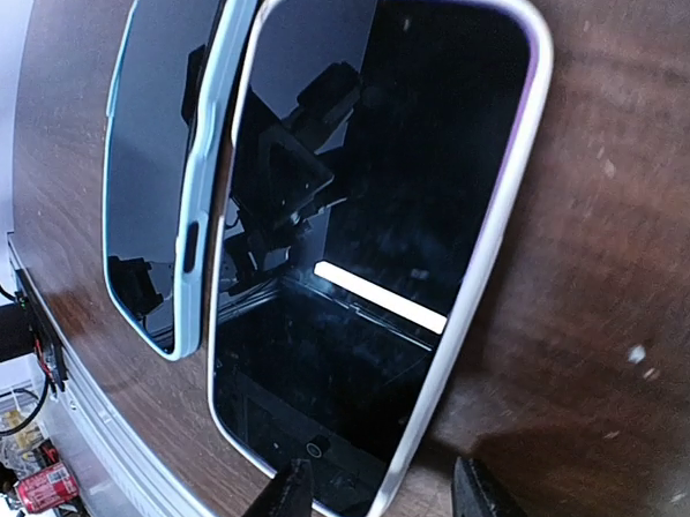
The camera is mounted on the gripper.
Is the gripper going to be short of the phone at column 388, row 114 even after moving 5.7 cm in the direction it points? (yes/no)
no
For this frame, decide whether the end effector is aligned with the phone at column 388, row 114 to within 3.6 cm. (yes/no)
no
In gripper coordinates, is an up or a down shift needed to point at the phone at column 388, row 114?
up
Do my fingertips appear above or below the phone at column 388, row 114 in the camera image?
below
